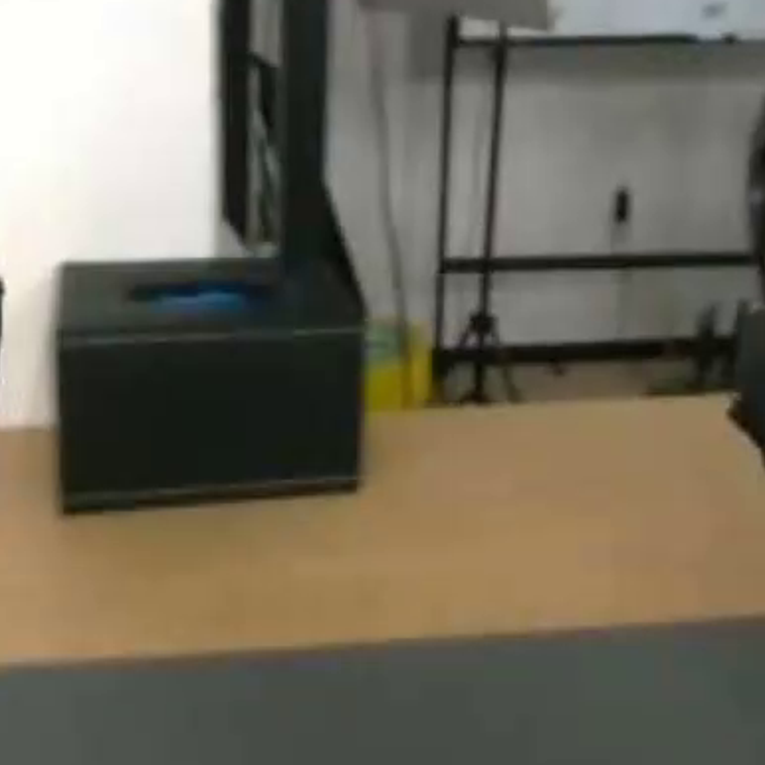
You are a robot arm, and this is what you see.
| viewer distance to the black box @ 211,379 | 60.6 centimetres. |
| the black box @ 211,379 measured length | 19.2 centimetres. |
